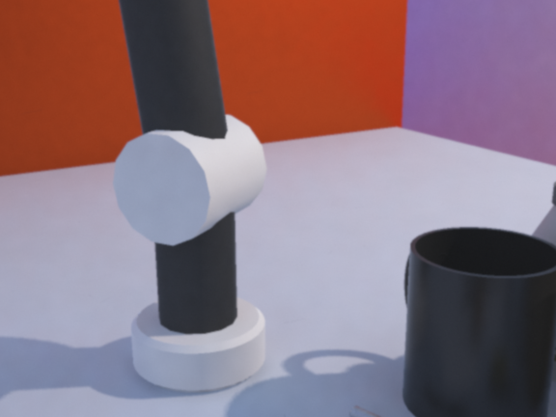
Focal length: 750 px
Checking the mug at x=481, y=331 against the surface at x=384, y=182, the farther from the camera turns out to be the surface at x=384, y=182.
With the surface at x=528, y=331 set to zero depth, the surface at x=259, y=294 sits at 0.226 m.
The estimated depth of the surface at x=188, y=344 from the camera is 0.488 m.
By my estimate, the surface at x=159, y=329 is 0.509 m from the camera.
The direct distance between the mug at x=481, y=331 and the surface at x=177, y=149 works out to 0.207 m.
The range from the camera to the surface at x=188, y=163 is 0.450 m.
In camera coordinates, the surface at x=177, y=149 has a depth of 0.451 m.
